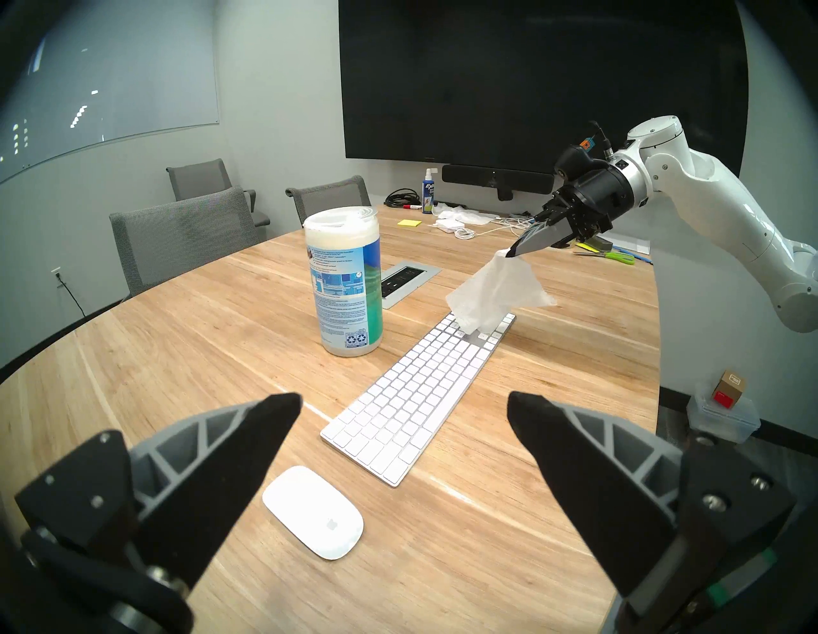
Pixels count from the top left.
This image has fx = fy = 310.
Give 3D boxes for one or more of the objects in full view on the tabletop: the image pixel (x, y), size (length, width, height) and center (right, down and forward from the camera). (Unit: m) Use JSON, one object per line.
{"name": "white computer mouse", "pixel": [322, 518], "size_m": [0.104, 0.054, 0.018], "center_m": [-0.095, 0.192, 0.286]}

